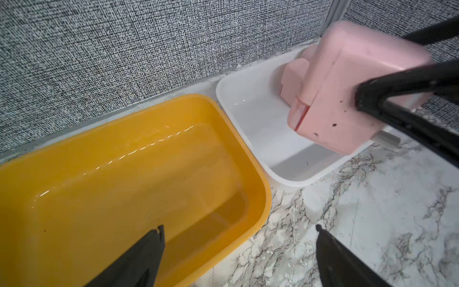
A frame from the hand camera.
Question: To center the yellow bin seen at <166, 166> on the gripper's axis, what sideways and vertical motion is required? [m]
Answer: 0.125 left, then 0.076 down

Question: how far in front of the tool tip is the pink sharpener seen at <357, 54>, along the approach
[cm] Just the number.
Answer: 5.1

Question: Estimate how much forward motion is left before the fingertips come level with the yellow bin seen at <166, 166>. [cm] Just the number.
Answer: 18.3

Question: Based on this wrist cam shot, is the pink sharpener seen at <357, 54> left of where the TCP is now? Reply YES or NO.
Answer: NO

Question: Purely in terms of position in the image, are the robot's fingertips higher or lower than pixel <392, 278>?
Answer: higher

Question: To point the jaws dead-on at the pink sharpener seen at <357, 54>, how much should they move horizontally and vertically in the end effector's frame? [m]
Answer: 0.076 right, then 0.091 up

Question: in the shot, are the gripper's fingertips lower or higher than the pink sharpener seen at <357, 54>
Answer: lower

